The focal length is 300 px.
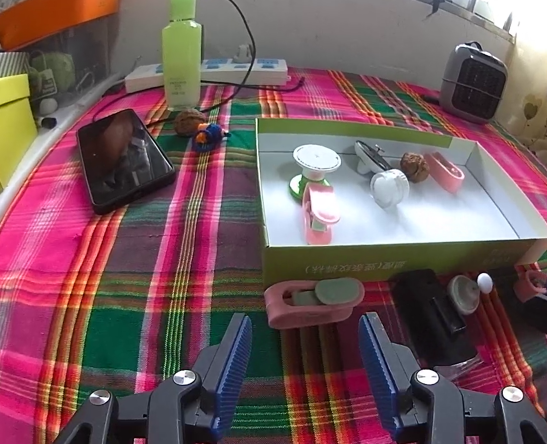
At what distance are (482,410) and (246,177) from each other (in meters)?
0.22

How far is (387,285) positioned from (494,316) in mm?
84

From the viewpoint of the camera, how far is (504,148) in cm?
36.1

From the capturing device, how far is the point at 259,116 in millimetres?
322

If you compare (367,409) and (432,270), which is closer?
(367,409)

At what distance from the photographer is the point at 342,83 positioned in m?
0.45

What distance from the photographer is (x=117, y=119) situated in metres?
0.29

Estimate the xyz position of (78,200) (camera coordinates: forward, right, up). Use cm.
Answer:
(21.5, -16.9, 2.2)

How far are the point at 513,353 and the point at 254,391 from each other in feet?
0.54

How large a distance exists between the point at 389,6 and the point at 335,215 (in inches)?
23.01

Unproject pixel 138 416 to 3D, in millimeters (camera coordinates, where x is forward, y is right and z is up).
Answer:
(62, -39, -52)

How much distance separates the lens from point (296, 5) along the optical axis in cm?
48.0

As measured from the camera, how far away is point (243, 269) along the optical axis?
17.3 cm

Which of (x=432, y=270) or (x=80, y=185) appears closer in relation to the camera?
(x=432, y=270)

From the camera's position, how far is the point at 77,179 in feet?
0.77

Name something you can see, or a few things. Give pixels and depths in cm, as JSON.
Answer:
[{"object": "plaid tablecloth", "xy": [65, 294], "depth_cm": 15.2}, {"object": "pink clip", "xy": [314, 303], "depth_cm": 13.9}]

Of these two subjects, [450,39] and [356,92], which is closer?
[356,92]

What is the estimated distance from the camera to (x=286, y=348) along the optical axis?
0.14 m
